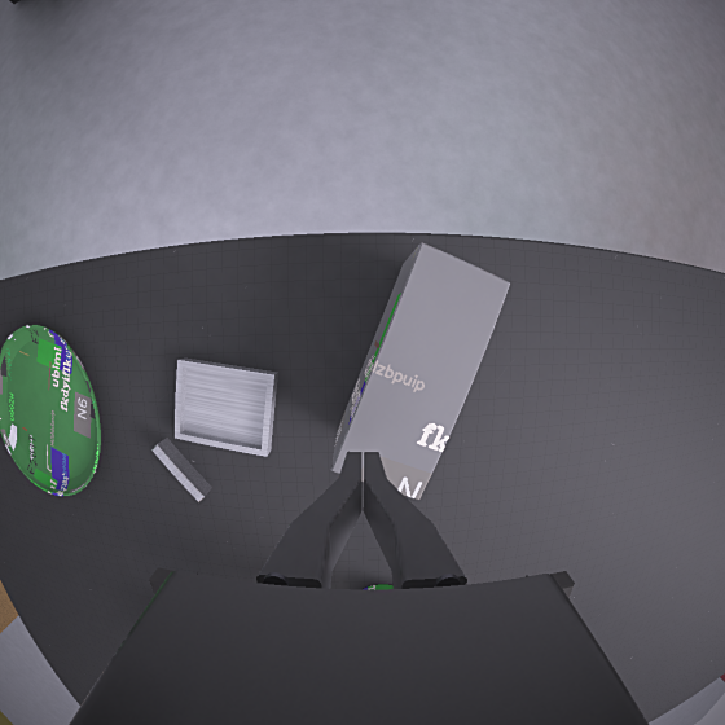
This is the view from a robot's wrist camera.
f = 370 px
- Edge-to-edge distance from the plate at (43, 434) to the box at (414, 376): 7.5 inches
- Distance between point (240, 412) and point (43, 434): 8.3 inches
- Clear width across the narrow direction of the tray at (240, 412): 1.9 inches
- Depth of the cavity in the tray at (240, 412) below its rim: 0.3 inches
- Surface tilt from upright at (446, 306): 90°
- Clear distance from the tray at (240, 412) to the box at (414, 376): 1.8 inches
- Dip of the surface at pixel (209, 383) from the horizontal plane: 0°
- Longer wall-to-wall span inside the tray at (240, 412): 2.4 inches
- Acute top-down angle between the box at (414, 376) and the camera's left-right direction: 69°
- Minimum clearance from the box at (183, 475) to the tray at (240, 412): 0.5 inches
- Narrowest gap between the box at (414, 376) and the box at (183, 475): 4.3 inches
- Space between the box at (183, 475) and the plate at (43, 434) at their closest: 2.1 inches
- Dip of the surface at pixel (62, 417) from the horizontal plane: 0°
